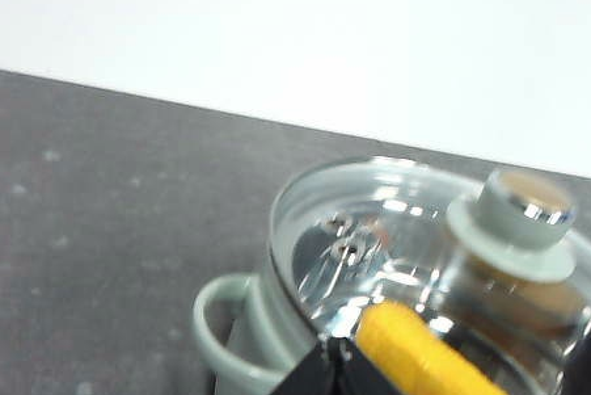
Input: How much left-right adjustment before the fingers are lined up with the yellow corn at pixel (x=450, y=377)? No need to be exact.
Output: It comes to 6 cm right.
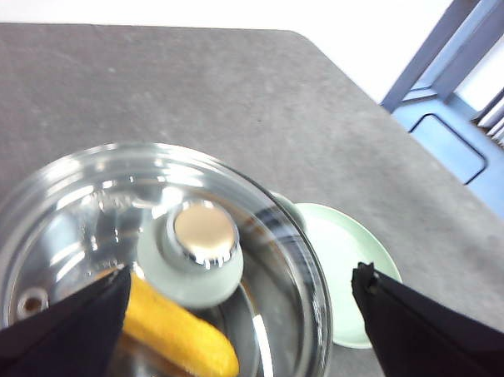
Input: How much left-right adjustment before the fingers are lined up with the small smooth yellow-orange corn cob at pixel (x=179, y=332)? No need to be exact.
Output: It comes to 4 cm left.
